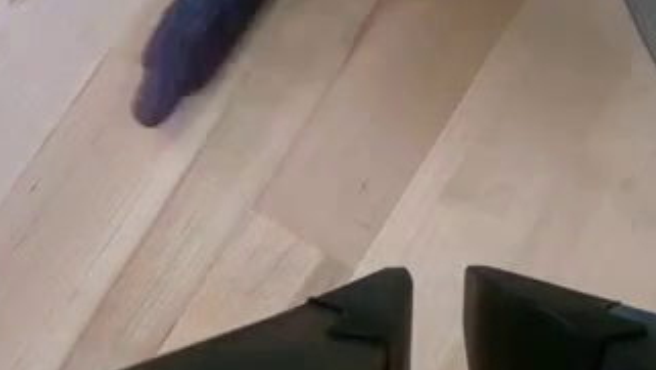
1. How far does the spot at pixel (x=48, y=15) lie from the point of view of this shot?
Roughly 0.301 m from the viewpoint.
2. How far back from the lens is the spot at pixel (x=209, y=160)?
0.264 m.
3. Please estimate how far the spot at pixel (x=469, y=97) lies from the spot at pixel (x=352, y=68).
0.048 m or so.
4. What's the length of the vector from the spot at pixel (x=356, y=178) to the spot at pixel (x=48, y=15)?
That's roughly 0.160 m.
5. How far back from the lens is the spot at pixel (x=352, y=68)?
0.264 m from the camera.
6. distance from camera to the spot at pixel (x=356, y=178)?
Somewhere near 0.250 m.
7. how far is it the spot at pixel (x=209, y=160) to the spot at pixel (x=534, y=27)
0.137 m or so.
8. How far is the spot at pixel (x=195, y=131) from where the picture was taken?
Depth: 0.269 m.
